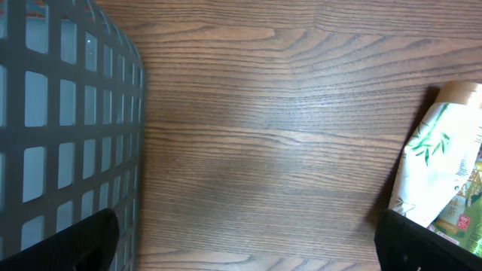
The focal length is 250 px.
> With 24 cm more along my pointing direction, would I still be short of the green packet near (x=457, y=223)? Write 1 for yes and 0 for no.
0
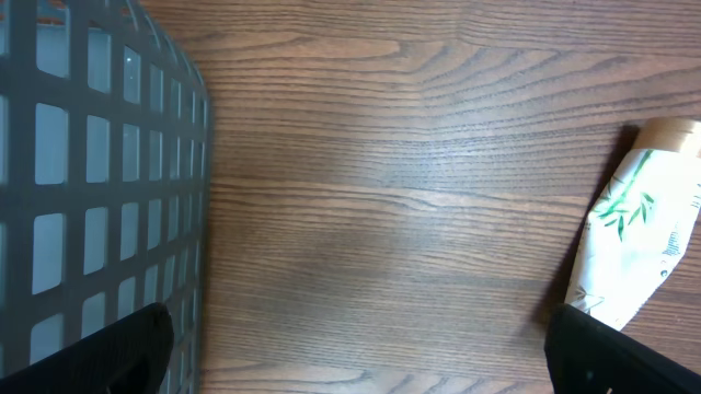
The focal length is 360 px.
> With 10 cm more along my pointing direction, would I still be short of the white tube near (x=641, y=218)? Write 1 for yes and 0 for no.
1
